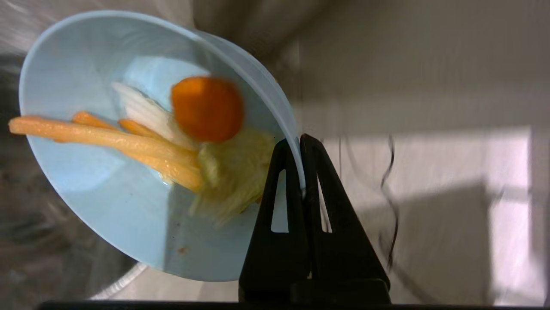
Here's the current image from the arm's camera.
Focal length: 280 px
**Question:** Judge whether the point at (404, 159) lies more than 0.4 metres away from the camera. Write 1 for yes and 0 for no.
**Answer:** 1

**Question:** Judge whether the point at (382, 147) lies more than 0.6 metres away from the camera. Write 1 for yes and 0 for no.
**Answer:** 1

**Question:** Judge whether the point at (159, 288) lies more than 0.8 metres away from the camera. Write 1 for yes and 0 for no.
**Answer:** 0

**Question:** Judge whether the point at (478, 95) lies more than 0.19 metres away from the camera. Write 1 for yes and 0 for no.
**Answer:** 1

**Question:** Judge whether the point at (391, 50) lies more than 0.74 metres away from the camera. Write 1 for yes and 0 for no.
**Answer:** 0

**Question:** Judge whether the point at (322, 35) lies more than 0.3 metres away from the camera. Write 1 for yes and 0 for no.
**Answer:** 1

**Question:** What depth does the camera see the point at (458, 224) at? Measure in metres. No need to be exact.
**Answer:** 0.90

